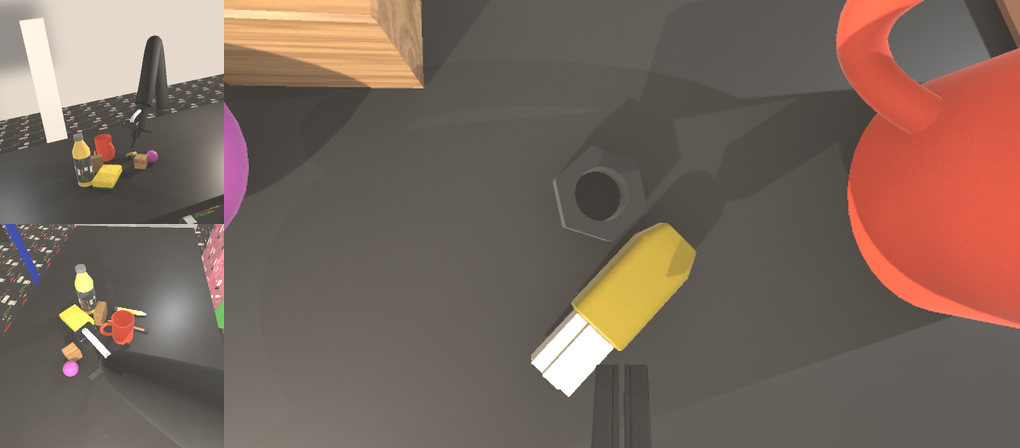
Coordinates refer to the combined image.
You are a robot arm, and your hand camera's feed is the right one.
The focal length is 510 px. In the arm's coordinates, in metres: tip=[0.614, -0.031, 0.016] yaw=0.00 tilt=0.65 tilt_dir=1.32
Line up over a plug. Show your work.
Plug: at (614, 305)
Spot straight below the gripper: (602, 351)
Error right in the picture ≈ 0.002 m
Error up in the picture ≈ 0.010 m
Picture right, in the arm's axes = (cos(yaw), sin(yaw)) = (cos(0.00), sin(0.00)) = (1.000, 0.000)
Picture up, in the arm's axes = (-sin(yaw), cos(yaw)) = (0.000, 1.000)
Move = error right × picture right + error up × picture up = 0.002 × (1.000, 0.000) + 0.010 × (0.000, 1.000) = (0.002, 0.010) m
Goal = tip + move = (0.614, -0.031) + (0.002, 0.010) = (0.616, -0.021) m
Length of the move = √(0.002² + 0.010²) = 0.010 m
Already lined up (within 0.02 m)? 0.010 < 0.02, so yes
